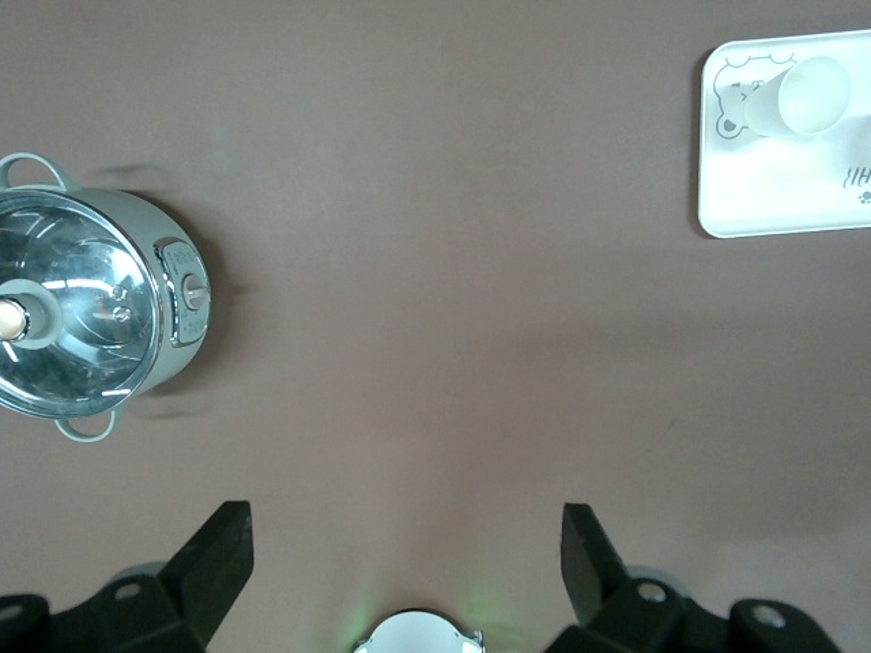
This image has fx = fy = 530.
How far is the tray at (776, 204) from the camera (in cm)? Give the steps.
Physical span ≈ 22.3 cm
Edge pixels: (783, 37), (783, 233)
Span in pixels = 233 - 37 = 196 px
Distance = focal length · physical span / span in pixels = 530 · 22.3 / 196 = 60.3 cm
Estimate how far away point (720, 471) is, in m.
0.713
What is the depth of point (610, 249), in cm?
65.3
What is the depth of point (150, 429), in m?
0.704
